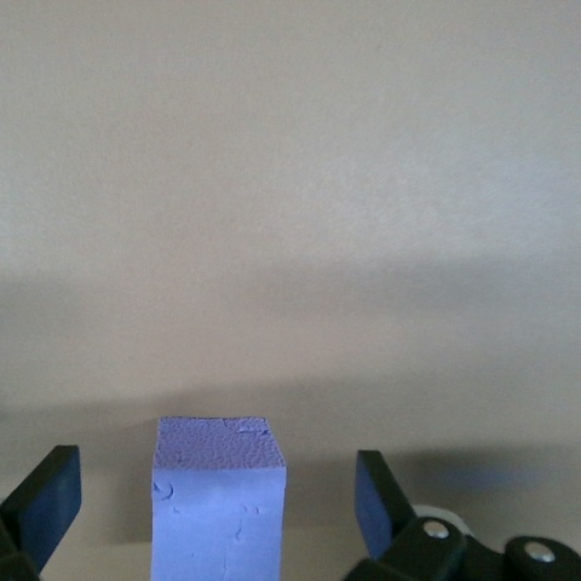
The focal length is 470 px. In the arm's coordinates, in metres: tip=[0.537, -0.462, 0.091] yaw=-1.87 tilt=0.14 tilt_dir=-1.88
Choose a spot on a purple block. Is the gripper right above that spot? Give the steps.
Purple block: pixel (218, 496)
Where the gripper would land: (204, 392)
Gap right in the picture: about 0.002 m
Gap up in the picture: about -0.028 m
Picture right, in the arm's axes = (cos(yaw), sin(yaw)) = (cos(-1.87), sin(-1.87)) = (-0.295, -0.956)
Picture up, in the arm's axes = (-sin(yaw), cos(yaw)) = (0.956, -0.295)
Move = gap right * picture right + gap up * picture up = 0.002 * (-0.295, -0.956) + (-0.028) * (0.956, -0.295) = (-0.027, 0.006) m
Target = tip + move = (0.537, -0.462) + (-0.027, 0.006) = (0.510, -0.456) m
Length of the move = sqrt((-0.027)^2 + 0.006^2) = 0.028 m
Lined up (within 0.02 m)? 0.028 >= 0.02, so no
